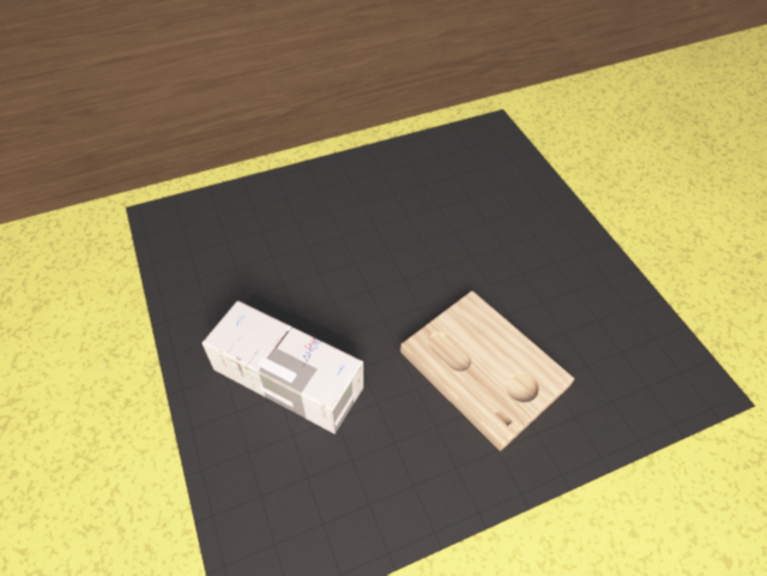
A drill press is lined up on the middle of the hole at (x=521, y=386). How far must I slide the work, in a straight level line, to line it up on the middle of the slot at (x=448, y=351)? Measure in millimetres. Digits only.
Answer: 47
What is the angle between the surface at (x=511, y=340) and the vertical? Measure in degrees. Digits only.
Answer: 90
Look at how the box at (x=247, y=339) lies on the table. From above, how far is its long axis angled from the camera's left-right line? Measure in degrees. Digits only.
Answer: 28
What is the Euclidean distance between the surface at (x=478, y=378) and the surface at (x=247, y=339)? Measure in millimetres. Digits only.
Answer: 134
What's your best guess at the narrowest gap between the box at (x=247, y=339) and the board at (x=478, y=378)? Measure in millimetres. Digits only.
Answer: 33
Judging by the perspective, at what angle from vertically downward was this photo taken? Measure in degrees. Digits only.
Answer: 36
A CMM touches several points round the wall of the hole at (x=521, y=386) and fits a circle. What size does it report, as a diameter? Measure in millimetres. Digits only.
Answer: 20
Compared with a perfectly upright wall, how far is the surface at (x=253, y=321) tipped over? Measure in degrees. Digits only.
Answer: 90
